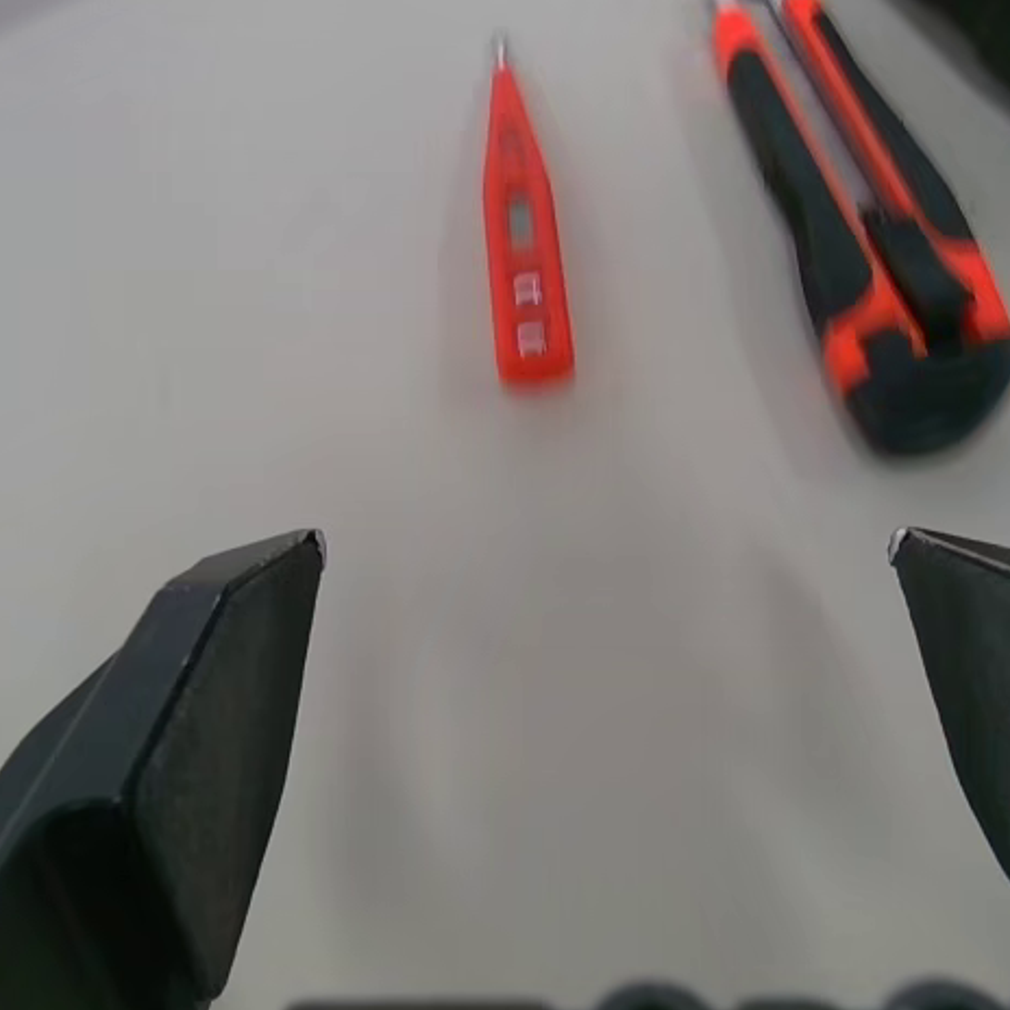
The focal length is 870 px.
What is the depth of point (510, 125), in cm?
21.5
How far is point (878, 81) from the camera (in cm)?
21.3
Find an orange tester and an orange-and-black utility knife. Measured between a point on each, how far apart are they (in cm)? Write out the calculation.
Orange tester: pixel (534, 351), depth ≈ 18.5 cm
Orange-and-black utility knife: pixel (902, 297), depth ≈ 17.7 cm
Difference in the image plane ≈ 7.6 cm
Depth difference = 18.5 − 17.7 = 0.8 cm
Straight-line distance = √(difference in the image plane² + depth difference²) = √(7.6² + 0.8²) = 7.6 cm
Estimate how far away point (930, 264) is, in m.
0.176
